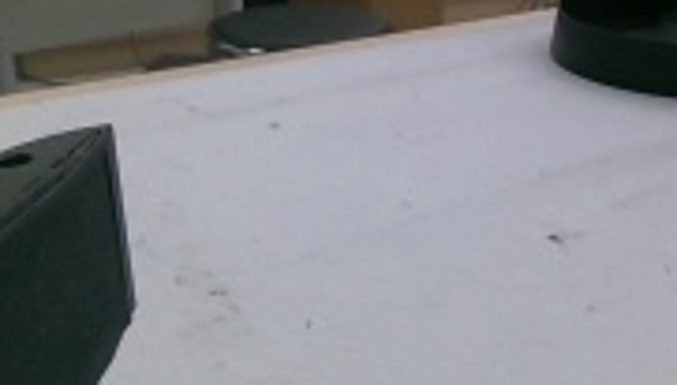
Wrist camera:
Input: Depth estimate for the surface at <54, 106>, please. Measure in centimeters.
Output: The camera is 41.7 centimeters from the surface at <54, 106>.
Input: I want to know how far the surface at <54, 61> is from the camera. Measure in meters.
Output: That's 2.205 meters.
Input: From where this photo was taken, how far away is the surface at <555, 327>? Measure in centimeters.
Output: That's 23.6 centimeters.
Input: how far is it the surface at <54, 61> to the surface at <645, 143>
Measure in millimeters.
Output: I get 2068 millimeters.
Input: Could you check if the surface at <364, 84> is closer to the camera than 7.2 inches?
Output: No
